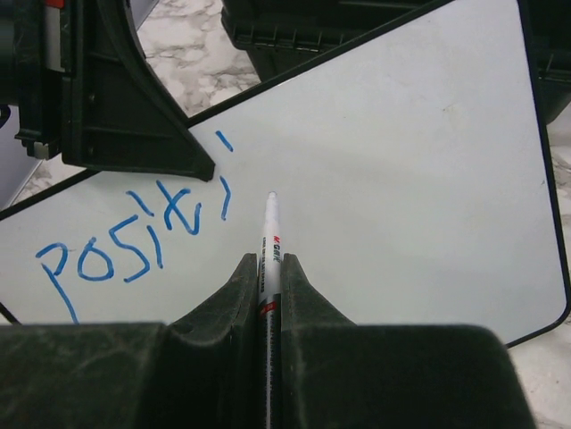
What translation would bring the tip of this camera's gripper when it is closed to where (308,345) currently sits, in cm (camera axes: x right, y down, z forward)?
(0.8, -0.6, -11.3)

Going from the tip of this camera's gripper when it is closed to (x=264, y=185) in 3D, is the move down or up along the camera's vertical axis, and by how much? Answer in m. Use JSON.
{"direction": "up", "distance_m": 0.042}

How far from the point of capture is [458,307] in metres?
0.303

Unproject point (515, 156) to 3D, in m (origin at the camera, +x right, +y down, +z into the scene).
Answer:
(0.167, -0.044, 0.255)

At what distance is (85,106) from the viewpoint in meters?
0.192

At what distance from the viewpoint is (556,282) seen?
305 millimetres

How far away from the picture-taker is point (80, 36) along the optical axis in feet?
0.577

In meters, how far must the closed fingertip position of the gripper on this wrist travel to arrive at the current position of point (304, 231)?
0.117

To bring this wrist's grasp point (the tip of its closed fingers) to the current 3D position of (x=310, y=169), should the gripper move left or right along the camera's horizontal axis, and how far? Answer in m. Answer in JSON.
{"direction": "right", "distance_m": 0.022}

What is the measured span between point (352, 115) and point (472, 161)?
0.097 m

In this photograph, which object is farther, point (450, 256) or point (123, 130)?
point (450, 256)

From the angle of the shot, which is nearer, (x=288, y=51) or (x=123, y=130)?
(x=123, y=130)

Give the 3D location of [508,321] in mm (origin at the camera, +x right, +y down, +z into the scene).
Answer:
(201, 95, 316)

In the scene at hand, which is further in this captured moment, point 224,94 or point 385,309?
point 224,94

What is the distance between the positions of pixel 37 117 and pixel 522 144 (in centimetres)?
30.7

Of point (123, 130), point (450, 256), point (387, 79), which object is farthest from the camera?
point (450, 256)

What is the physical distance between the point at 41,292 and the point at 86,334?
275mm

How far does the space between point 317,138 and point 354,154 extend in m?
0.030

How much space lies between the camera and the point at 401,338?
35 millimetres

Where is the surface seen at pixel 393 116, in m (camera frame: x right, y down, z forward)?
(0.073, -0.069, 0.241)

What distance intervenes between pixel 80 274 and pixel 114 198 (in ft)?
0.210

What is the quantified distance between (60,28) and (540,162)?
12.52 inches

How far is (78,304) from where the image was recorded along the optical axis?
26.0cm

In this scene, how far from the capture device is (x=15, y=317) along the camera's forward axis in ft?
0.844

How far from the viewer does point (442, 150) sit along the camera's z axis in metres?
0.252

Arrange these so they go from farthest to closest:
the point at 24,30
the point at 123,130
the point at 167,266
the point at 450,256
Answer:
1. the point at 450,256
2. the point at 167,266
3. the point at 123,130
4. the point at 24,30

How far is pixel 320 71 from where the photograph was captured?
0.228 meters
